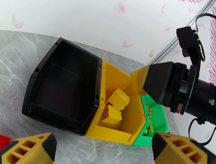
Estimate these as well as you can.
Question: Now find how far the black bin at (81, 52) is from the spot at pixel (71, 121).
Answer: 15.9 centimetres

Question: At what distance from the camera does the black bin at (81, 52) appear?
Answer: 26.0 centimetres

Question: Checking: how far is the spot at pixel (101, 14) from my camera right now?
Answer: 34.8 centimetres

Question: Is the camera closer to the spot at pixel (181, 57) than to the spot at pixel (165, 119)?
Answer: nope

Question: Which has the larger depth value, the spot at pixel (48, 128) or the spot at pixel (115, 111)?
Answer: the spot at pixel (115, 111)

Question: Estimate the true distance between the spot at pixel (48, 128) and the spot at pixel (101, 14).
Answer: 38.3 centimetres

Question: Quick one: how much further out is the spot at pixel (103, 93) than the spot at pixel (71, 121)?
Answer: 3.2 centimetres

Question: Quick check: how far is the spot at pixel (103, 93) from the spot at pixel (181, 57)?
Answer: 63.6 centimetres

